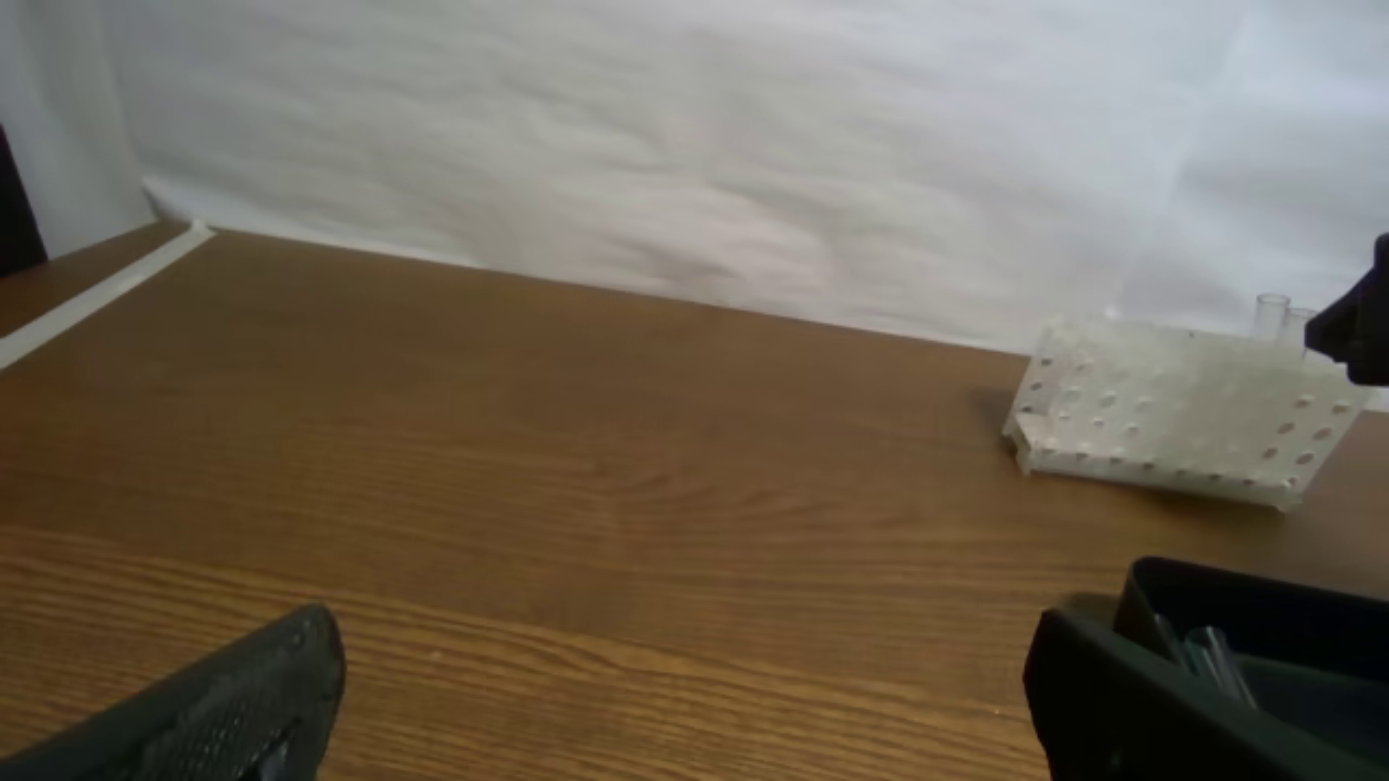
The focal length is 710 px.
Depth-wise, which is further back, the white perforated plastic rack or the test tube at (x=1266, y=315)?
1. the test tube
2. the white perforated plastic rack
1
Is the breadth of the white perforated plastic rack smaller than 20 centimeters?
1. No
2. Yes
2
